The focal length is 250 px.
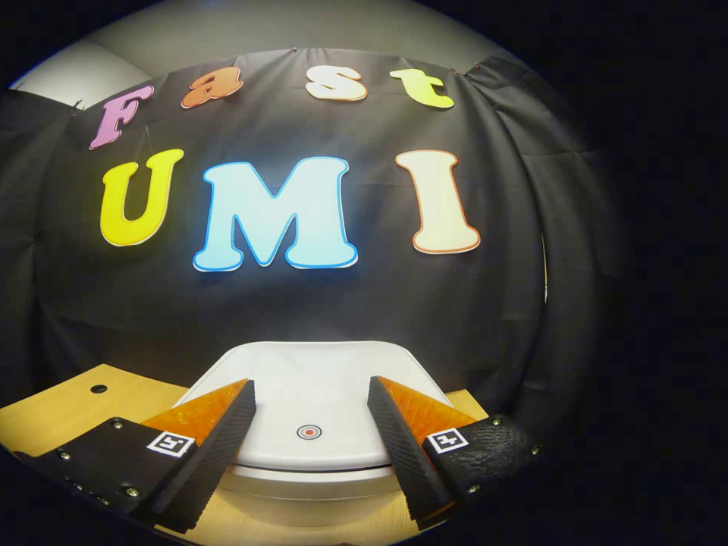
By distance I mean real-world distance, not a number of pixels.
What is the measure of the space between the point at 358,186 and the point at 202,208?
0.357 meters

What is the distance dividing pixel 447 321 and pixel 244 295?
1.491ft

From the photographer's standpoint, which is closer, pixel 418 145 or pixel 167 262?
pixel 167 262

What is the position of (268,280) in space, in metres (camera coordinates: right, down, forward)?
(-0.192, 0.018, 0.460)

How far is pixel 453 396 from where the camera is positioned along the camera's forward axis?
541 mm

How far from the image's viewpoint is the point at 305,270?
1.557ft

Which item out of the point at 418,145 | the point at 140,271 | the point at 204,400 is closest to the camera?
the point at 204,400

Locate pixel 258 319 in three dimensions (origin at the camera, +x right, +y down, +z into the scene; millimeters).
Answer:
(-215, 110, 456)

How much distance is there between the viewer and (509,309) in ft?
1.858

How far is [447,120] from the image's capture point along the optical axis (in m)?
0.553

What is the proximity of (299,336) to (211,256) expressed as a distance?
272 mm

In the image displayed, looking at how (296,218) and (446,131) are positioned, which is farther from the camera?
(446,131)

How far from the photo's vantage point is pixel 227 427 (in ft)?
0.255

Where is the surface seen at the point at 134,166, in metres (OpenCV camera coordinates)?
(-0.617, -0.363, 0.377)

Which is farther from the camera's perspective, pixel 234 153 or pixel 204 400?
pixel 234 153

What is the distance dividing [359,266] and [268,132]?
43.8 centimetres

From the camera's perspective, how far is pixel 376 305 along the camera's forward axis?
0.500 metres

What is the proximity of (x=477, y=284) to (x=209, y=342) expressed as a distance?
64.0cm

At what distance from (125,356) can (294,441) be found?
0.681 m

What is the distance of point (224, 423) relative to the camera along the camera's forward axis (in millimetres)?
77

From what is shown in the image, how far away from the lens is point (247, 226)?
455 mm

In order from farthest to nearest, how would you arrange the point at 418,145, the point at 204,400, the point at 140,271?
the point at 418,145
the point at 140,271
the point at 204,400

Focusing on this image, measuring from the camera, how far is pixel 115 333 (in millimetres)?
368
